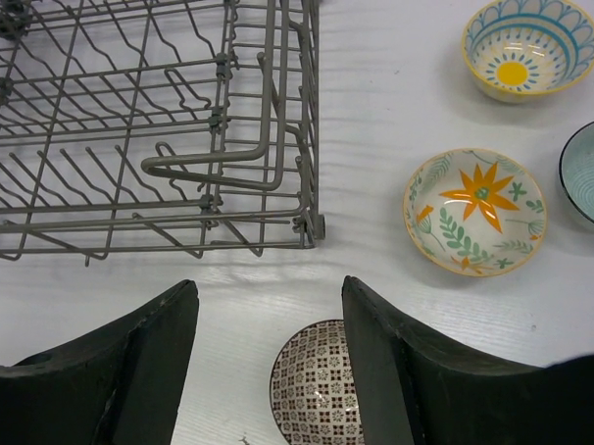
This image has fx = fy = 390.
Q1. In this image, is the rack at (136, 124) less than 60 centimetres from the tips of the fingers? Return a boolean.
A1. True

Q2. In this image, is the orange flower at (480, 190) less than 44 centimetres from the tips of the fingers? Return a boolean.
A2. True

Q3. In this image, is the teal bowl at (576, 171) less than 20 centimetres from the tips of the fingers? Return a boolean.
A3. False

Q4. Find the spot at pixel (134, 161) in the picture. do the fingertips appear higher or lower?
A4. Lower

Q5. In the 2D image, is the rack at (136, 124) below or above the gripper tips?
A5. Above

